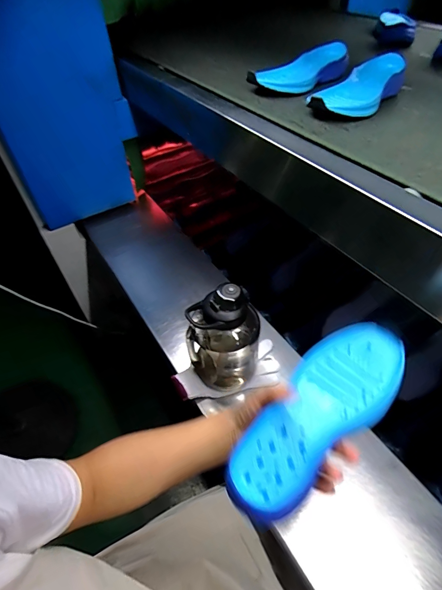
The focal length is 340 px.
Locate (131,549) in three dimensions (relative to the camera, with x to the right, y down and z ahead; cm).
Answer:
(-12.8, 36.3, 49.5)

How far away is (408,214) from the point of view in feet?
1.28

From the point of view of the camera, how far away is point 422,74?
0.67 m

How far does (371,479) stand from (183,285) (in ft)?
1.91

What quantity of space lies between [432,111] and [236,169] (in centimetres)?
102.3

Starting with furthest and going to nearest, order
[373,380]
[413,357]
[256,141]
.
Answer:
[256,141] > [413,357] > [373,380]

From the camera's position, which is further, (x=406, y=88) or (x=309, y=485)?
(x=406, y=88)

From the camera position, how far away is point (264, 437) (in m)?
0.34

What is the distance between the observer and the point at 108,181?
3.294 feet

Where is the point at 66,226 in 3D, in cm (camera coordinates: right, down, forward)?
(-41.2, -18.3, 90.5)

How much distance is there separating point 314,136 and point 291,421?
1.294 feet

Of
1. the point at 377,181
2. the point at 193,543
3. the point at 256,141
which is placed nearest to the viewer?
the point at 377,181

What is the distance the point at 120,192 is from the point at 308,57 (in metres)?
0.61

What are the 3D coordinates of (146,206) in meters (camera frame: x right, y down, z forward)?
(-0.226, -0.265, 1.022)

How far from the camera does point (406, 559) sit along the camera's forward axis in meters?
0.50

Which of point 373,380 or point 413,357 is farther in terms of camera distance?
point 413,357

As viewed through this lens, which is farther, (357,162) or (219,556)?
(219,556)

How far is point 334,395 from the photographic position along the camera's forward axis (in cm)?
37.0

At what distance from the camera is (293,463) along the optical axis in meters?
0.33

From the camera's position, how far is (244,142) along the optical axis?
1.41 metres

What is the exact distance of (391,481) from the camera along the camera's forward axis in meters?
0.55

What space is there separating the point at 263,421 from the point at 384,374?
5.40 inches

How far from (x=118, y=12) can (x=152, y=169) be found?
47.1 cm
